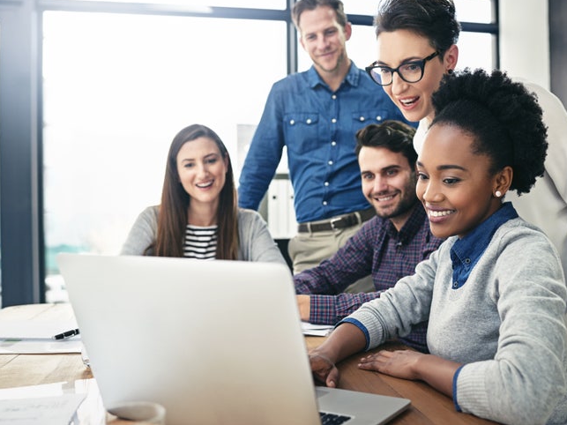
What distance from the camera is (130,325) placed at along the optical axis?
2.49 feet

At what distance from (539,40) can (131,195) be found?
2.69 meters

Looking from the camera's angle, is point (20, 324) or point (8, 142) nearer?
point (20, 324)

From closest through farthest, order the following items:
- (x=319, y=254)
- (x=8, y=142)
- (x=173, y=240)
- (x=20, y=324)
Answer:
1. (x=20, y=324)
2. (x=173, y=240)
3. (x=319, y=254)
4. (x=8, y=142)

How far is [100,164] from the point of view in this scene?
3527 mm

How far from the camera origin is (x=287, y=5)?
139 inches

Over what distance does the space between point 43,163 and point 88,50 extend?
0.72 metres

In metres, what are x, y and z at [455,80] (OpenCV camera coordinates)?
(0.35, -0.27, 1.17)

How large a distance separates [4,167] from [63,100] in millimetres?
512

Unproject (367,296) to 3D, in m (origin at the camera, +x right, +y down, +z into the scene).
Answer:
(0.23, 0.23, 1.59)

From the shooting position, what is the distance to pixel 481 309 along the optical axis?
1.02 meters

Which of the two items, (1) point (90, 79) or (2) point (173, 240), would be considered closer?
(2) point (173, 240)

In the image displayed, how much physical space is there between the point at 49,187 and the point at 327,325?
2526mm

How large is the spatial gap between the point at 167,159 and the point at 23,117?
155 cm

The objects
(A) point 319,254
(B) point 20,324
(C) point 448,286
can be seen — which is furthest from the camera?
(A) point 319,254

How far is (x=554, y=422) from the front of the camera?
93 centimetres

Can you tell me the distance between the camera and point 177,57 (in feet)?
11.7

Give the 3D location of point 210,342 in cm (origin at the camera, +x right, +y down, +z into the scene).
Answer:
(-9, 16, 69)

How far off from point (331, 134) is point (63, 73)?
175 centimetres

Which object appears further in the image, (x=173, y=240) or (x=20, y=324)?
(x=173, y=240)

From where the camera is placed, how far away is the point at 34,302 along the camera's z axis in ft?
11.3

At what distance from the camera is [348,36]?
2.81m

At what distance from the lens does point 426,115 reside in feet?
5.45
